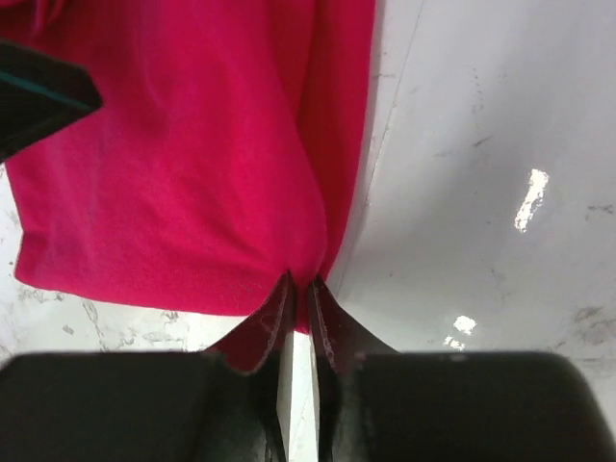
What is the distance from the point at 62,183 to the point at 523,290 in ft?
0.68

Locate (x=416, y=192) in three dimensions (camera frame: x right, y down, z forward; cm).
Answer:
(3.7, -1.3, 12.6)

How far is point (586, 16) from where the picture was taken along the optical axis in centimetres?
9.4

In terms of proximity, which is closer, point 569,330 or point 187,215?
point 569,330

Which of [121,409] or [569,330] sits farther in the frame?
[569,330]

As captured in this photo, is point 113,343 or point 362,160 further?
point 113,343

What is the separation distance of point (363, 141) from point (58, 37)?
0.462ft

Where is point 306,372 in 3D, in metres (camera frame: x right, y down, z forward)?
(0.000, 0.065, 0.173)

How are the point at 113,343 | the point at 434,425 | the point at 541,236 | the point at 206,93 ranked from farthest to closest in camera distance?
the point at 113,343 → the point at 206,93 → the point at 541,236 → the point at 434,425

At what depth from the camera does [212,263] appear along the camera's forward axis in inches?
6.25

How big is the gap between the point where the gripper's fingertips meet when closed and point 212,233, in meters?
0.04

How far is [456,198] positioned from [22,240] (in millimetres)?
222

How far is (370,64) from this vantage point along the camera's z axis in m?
0.12

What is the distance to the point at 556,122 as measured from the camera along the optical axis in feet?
0.34

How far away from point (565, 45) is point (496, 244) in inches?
2.29

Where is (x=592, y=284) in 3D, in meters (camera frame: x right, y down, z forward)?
(0.087, 0.016, 0.113)

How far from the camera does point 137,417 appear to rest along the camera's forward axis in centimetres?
3.1

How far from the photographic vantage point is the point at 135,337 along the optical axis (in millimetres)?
220

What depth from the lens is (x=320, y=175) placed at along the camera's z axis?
0.429 feet

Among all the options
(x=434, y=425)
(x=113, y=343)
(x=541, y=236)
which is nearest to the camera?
(x=434, y=425)

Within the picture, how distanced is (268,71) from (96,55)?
86mm

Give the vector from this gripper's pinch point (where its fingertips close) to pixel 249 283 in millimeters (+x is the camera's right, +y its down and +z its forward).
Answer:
(-21, 1, 7)

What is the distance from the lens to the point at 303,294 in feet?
0.47

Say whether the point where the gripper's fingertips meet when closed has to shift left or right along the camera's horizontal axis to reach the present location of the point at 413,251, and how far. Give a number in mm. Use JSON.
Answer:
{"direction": "right", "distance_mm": 40}

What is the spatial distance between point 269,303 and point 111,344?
173 mm

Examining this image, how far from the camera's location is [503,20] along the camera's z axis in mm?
101

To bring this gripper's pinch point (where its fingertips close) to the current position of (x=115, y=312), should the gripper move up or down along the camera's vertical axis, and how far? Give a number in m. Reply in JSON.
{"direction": "down", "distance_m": 0.026}
